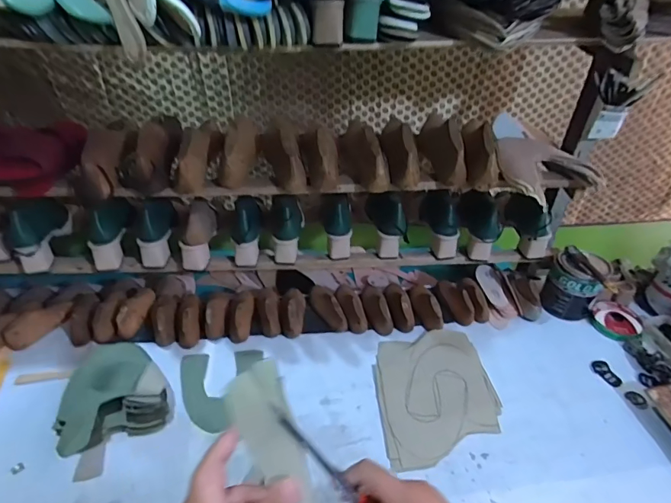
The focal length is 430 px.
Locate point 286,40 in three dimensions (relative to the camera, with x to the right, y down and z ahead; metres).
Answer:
(-0.072, -0.309, 0.630)

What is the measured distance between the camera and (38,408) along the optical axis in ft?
2.575

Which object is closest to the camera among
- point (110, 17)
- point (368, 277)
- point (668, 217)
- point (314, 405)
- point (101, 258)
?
point (110, 17)

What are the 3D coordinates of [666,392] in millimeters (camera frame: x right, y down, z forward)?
(592, 253, 773)

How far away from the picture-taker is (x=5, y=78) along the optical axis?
97.0 cm

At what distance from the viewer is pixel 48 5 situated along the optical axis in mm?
576

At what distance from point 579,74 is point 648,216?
59.9 cm

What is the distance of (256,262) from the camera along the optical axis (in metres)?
0.920

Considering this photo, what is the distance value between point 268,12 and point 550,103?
0.844 meters

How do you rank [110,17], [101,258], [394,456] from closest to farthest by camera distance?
[110,17] < [394,456] < [101,258]

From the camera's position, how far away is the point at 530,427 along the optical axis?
770 mm

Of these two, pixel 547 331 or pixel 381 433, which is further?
pixel 547 331

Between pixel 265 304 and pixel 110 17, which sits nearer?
pixel 110 17

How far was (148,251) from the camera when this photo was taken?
35.01 inches

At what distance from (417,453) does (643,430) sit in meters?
0.413

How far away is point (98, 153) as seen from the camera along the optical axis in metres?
0.756

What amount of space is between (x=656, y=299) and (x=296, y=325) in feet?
2.650

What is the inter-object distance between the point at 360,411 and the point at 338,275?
532 millimetres

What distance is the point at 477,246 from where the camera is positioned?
3.084 ft

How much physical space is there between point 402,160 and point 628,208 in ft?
3.183

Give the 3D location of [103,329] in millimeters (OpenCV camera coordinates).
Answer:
(-473, 159, 879)

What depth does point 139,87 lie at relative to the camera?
3.344ft

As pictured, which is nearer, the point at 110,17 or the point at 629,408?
the point at 110,17
